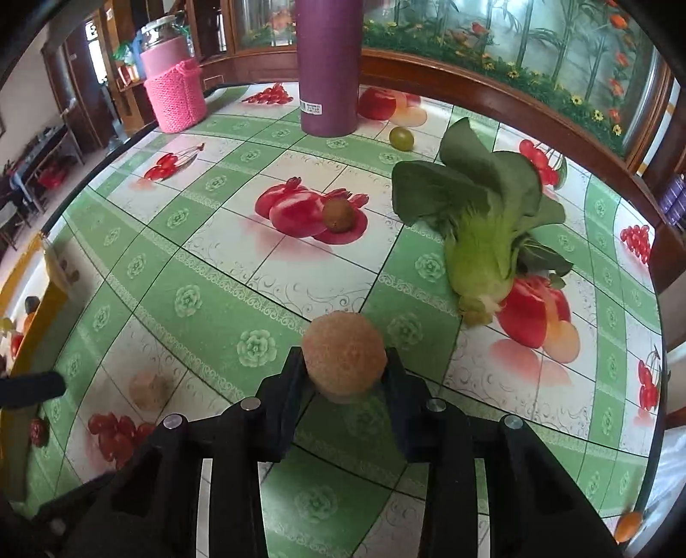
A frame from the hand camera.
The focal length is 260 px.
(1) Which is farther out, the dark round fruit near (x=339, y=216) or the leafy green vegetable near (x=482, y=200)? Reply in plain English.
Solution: Between the leafy green vegetable near (x=482, y=200) and the dark round fruit near (x=339, y=216), the one that lies farther from the camera is the dark round fruit.
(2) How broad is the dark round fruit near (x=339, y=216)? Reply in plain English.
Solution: The physical width of the dark round fruit near (x=339, y=216) comes out to 2.2 centimetres.
